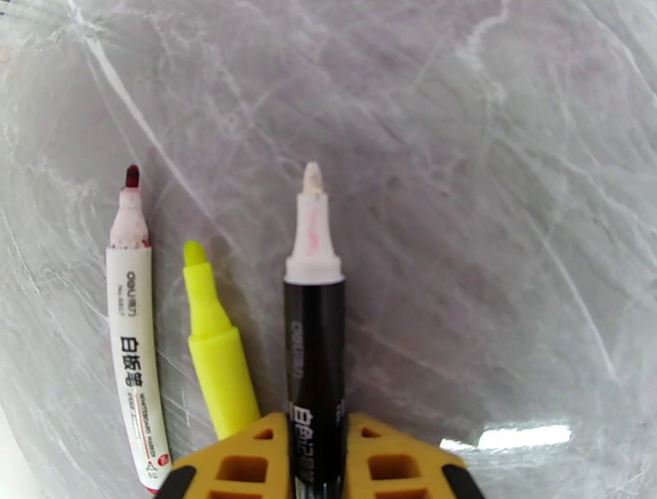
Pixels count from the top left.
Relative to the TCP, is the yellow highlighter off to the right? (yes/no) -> no
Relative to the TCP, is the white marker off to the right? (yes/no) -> no
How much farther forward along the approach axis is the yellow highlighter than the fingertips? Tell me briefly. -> The yellow highlighter is 0.3 in ahead.
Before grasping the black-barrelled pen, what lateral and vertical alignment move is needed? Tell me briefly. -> That's 0.2 in left and 1.3 in up.
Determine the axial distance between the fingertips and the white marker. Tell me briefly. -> About 0.5 in.
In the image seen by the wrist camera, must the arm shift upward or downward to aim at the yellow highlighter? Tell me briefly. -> That's a move up.
